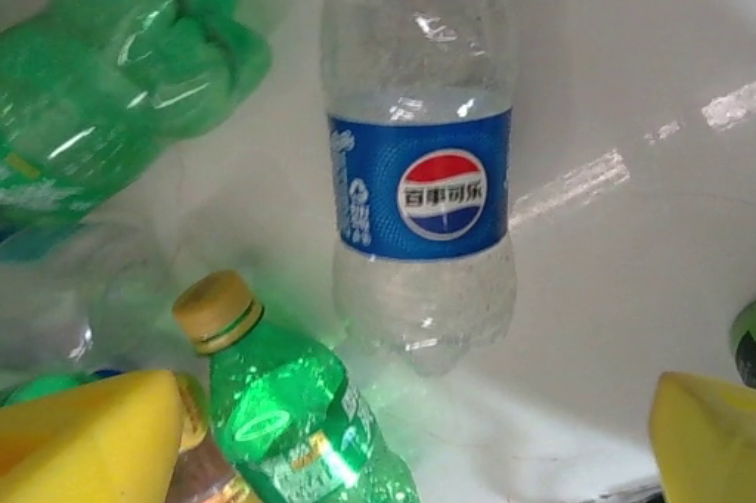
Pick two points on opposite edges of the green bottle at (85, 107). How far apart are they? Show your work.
Actual size ≈ 5.7 cm
Edges: (26, 21), (135, 179)
Size in the image = sqrt((135 - 26)^2 + (179 - 21)^2) = 192 px
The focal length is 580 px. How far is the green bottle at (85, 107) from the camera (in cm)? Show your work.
Distance from the camera = focal length * actual size / size in the image = 580 * 5.7 / 192 = 17.2 cm
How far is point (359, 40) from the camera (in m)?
0.16
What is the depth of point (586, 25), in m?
0.19
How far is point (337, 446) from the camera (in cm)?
23.7
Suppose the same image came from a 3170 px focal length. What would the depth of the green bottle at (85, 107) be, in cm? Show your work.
Distance from the camera = focal length * actual size / size in the image = 3170 * 5.7 / 192 = 94.1 cm
